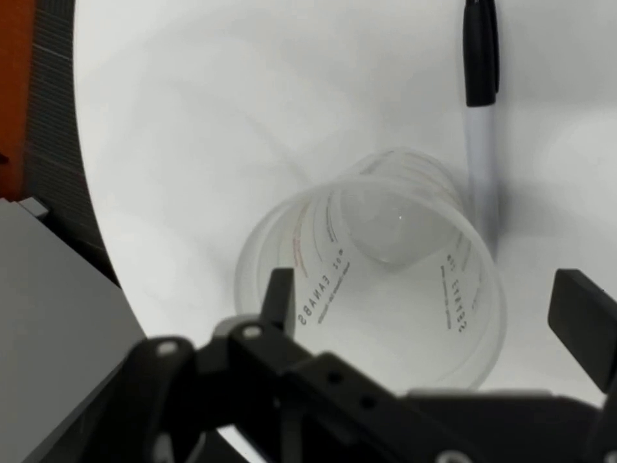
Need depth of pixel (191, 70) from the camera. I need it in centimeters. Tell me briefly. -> From where the picture was taken, pixel (191, 70) is about 26.5 centimeters away.
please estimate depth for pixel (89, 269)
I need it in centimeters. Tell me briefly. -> The depth of pixel (89, 269) is 122.4 centimeters.
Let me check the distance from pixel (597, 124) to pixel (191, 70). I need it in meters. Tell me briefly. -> A straight line from pixel (597, 124) to pixel (191, 70) would be 0.210 meters long.
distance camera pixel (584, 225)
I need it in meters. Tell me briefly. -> The camera sees pixel (584, 225) at a depth of 0.240 meters.
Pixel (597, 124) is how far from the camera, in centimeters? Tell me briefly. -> In camera coordinates, pixel (597, 124) has a depth of 22.1 centimeters.
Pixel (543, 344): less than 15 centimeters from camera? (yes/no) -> No.
